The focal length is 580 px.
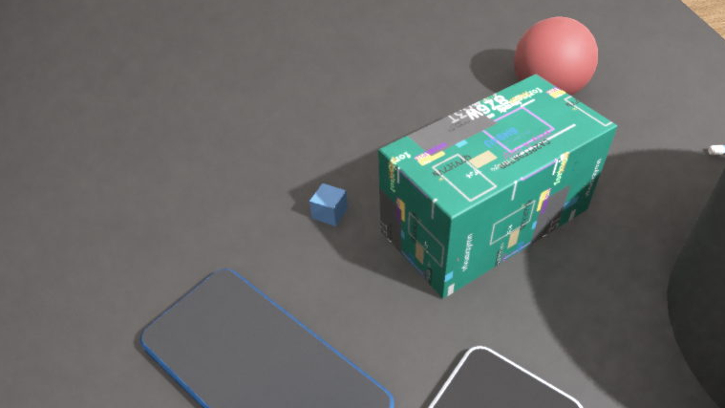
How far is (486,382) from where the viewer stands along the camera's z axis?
0.320 meters

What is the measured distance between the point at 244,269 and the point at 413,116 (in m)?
0.200

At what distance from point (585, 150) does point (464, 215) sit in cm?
9.5

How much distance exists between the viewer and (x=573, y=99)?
37.5 centimetres

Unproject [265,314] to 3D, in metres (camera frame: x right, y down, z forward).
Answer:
(-0.060, 0.068, 0.355)

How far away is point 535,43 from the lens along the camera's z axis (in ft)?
1.514

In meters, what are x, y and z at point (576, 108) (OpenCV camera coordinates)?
(0.136, -0.061, 0.369)

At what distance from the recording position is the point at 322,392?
0.320m

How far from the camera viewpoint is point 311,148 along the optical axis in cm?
47.1

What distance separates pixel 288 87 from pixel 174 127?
4.24 inches

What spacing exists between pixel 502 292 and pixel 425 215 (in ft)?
0.262

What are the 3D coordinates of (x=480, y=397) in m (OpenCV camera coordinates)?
(0.064, 0.105, 0.314)

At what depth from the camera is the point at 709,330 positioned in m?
0.306

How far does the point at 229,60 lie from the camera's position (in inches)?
22.17

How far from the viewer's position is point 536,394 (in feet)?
1.030

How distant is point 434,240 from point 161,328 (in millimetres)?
173

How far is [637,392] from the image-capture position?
32.1 centimetres
